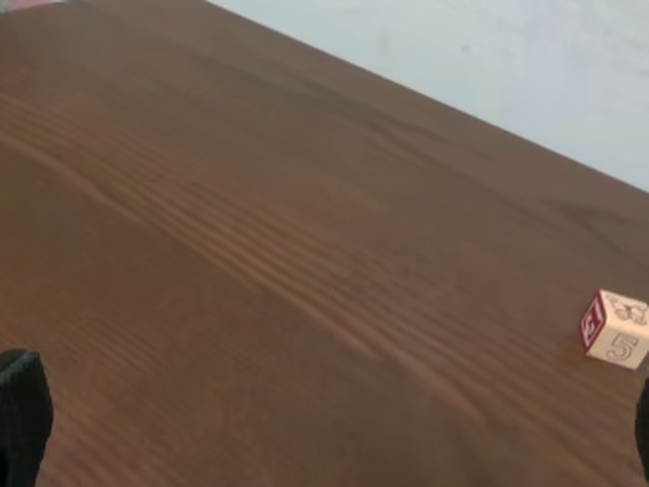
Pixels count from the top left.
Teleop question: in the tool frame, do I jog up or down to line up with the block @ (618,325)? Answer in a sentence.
In the tool frame, the vertical direction toward the block @ (618,325) is down.
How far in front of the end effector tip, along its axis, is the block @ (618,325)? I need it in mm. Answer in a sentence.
The fingertips would draw level with the block @ (618,325) after a forward move of 216 mm.
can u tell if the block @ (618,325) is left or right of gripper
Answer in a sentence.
Relative to my fingers, the block @ (618,325) is on my right.
